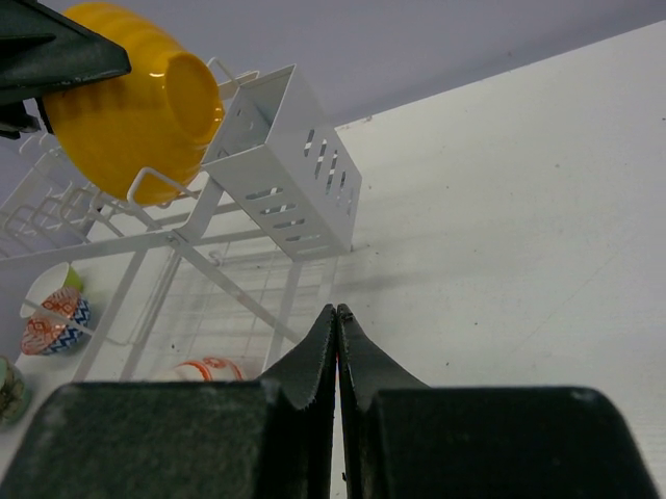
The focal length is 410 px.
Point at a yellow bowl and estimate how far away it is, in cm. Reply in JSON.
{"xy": [153, 116], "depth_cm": 22.7}
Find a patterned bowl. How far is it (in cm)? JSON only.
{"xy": [47, 337], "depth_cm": 62.7}
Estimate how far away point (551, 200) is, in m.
0.420
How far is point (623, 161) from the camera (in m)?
0.408
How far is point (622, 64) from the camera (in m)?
0.478
